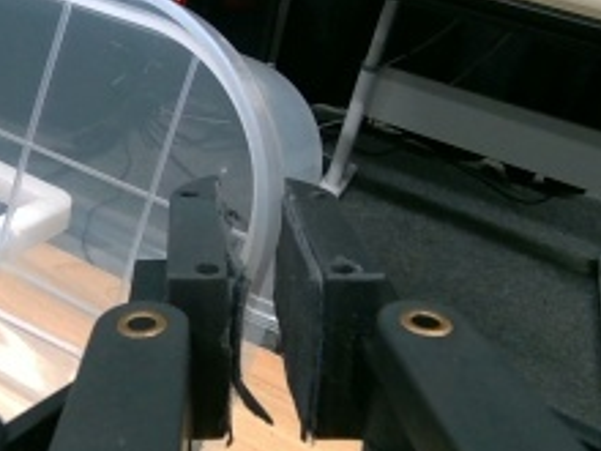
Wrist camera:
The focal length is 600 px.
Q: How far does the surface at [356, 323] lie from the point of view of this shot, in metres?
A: 0.081 metres.
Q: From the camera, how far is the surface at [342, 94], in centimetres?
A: The surface at [342, 94] sits about 194.6 centimetres away.
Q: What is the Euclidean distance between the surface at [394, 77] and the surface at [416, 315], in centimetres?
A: It comes to 150.8 centimetres.
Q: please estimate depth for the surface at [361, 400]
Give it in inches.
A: 3.3 inches from the camera.
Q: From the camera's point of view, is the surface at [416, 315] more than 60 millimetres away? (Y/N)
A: Y
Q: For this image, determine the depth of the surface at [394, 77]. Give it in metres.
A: 1.520 metres, roughly.
